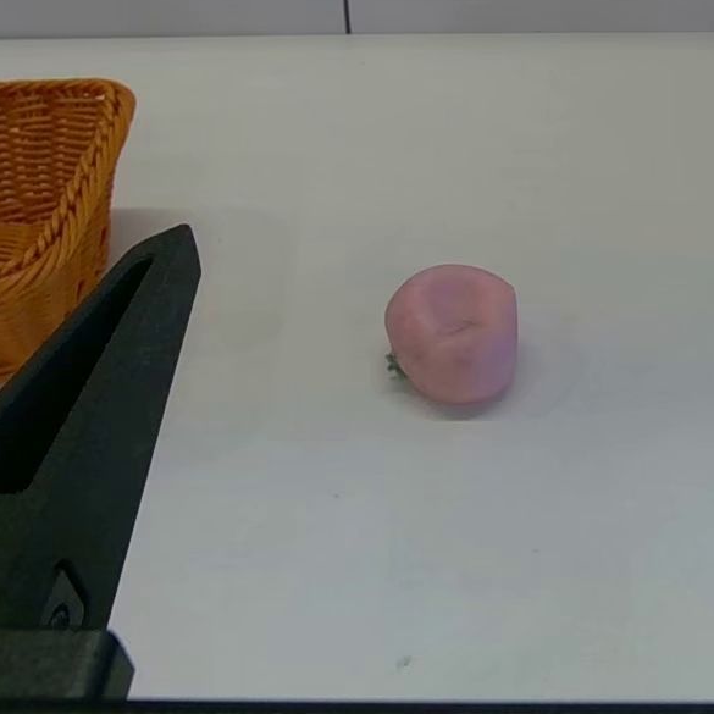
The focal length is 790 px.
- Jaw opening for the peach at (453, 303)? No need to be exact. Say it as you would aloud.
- Six centimetres
